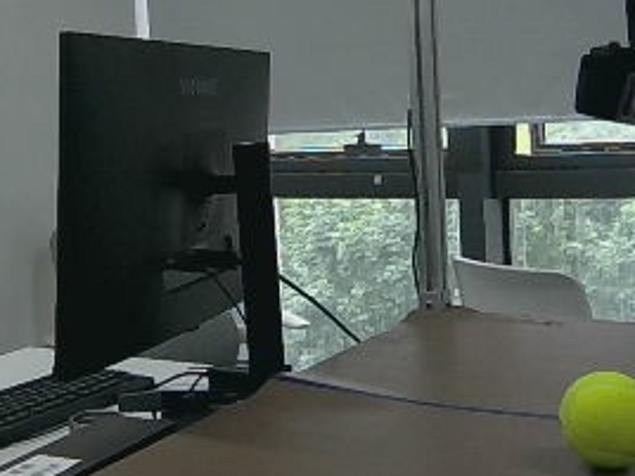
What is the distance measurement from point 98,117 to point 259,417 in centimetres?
31.0

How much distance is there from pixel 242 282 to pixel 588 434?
0.503 metres

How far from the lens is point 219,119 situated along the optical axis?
4.147ft

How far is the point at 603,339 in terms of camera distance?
1.223 metres

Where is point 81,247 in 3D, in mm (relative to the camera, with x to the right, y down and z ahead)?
(-215, 9, 997)

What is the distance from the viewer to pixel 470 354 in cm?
118.1

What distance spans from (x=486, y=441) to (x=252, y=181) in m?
0.434

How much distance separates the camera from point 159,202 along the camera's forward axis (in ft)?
3.722

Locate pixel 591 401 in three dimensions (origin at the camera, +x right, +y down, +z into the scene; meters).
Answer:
(0.195, 0.116, 0.811)

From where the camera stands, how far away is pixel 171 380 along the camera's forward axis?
1.449 m

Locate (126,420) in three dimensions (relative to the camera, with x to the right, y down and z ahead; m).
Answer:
(-0.192, 0.183, 1.112)

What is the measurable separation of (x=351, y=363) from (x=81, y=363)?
0.287 metres

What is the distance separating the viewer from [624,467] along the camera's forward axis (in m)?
0.822

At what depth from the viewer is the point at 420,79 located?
1358mm

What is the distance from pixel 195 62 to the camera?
119.5 cm

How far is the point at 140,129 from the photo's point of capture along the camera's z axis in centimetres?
108.6

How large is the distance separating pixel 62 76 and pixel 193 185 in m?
0.275
